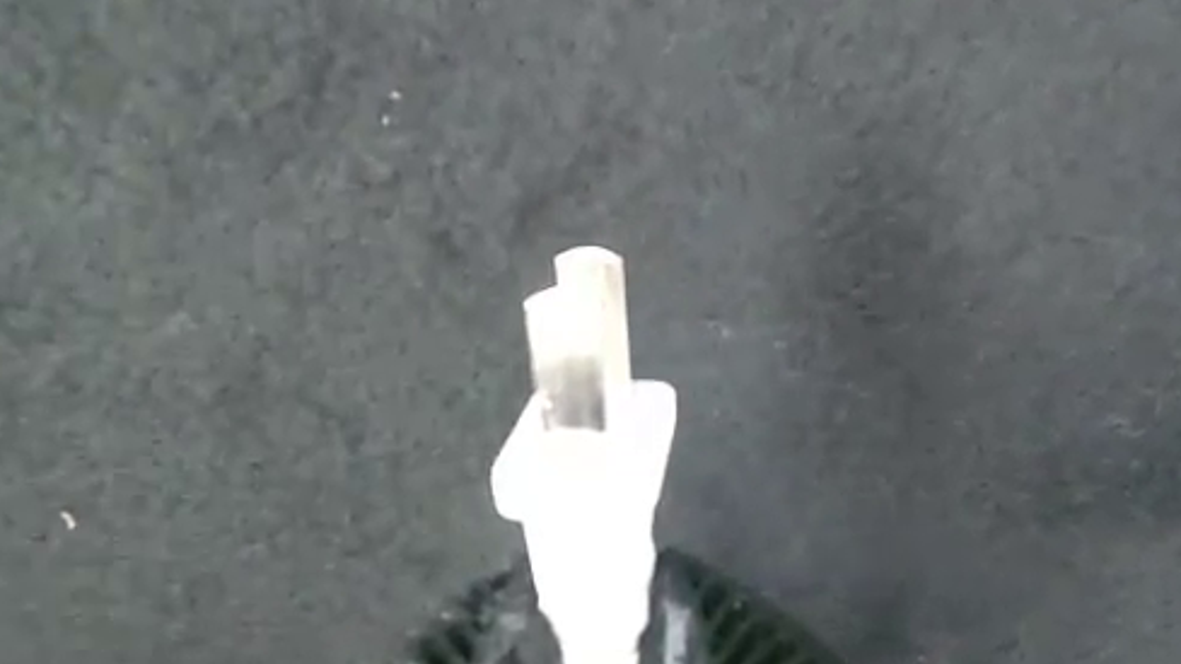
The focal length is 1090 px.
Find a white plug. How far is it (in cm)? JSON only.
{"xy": [578, 474], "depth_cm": 10.7}
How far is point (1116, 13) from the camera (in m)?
0.144
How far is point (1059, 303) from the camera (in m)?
0.160
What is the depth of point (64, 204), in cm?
14.4
